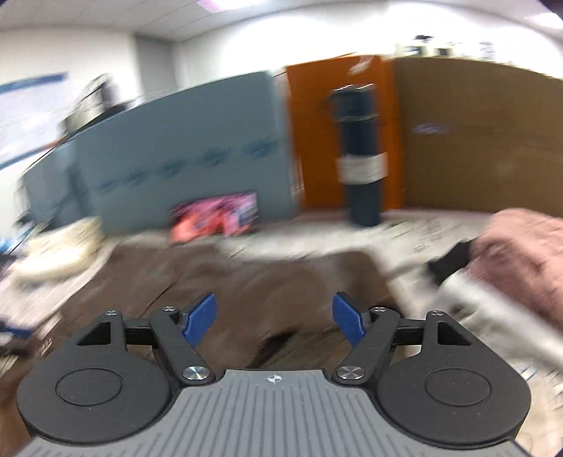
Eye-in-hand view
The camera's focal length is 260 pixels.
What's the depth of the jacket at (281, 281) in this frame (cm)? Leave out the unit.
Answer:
28.3
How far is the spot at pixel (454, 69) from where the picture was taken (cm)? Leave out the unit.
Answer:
29.3
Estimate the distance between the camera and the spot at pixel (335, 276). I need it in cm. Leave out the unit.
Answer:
27.3
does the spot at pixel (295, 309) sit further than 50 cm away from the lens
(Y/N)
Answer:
N
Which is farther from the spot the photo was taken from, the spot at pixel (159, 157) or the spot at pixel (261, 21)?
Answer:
spot at pixel (261, 21)
